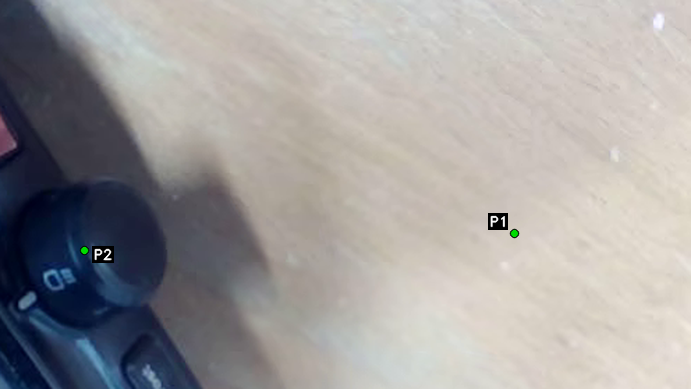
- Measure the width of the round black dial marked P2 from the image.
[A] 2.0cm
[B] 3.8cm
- B
